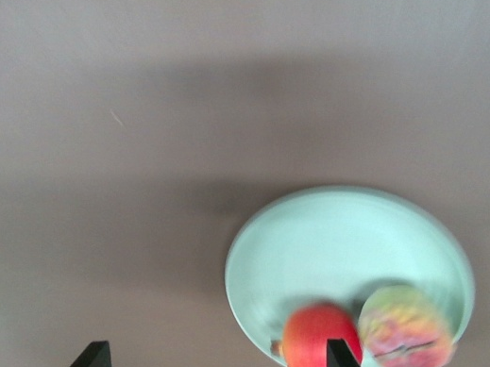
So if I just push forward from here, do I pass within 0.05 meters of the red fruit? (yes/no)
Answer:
No.
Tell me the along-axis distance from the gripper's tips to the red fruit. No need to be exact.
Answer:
0.18 meters or so.
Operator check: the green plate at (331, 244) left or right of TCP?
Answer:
Right, no doubt.
